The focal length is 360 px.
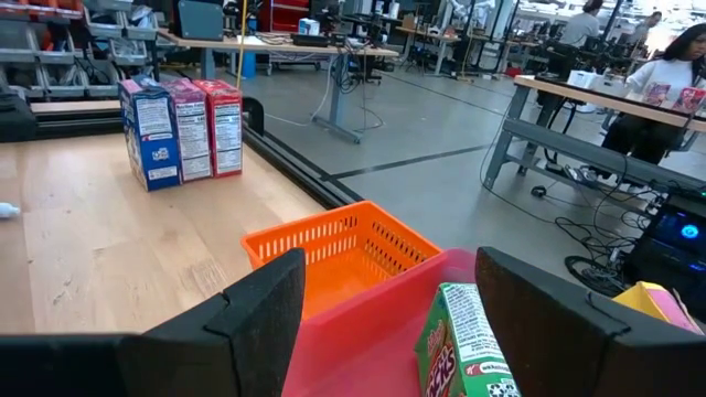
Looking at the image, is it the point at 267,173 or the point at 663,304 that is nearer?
the point at 663,304

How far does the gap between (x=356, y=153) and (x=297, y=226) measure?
8.649ft

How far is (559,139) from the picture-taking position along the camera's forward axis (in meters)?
2.32

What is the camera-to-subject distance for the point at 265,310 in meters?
0.07

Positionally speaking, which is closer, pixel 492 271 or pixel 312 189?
pixel 492 271

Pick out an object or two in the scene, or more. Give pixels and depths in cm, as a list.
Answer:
- green carton [462,344]: 21.0 cm

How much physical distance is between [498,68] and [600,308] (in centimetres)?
663.0

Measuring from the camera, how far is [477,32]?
18.201 feet

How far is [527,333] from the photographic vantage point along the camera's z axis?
0.259 ft

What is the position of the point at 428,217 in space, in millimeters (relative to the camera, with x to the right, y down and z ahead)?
(457, 103, 2202)

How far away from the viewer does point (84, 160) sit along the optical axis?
1.614 ft

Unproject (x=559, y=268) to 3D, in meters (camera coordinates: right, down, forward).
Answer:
(1.122, 0.369, 1.933)

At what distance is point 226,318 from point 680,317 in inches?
9.32

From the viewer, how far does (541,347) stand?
74 mm

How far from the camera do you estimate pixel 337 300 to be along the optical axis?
333mm

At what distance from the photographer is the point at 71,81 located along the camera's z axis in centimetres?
177.5

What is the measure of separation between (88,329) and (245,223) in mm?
183

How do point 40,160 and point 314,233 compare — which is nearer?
point 314,233
